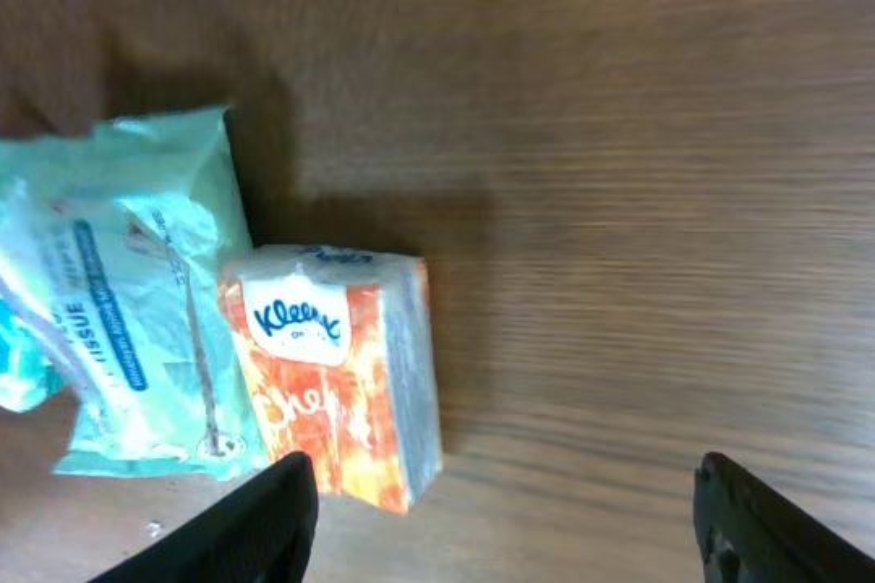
### A robot computes the horizontal offset from the packet seen at column 324, row 305 to the crinkled teal pack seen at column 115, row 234 in image pixels, with x increasing rightward. Is that offset positive or negative?
Negative

### When the packet seen at column 324, row 305 is pulled away from the crinkled teal pack, which side of the packet seen at column 324, row 305 goes last, left or right?
Left

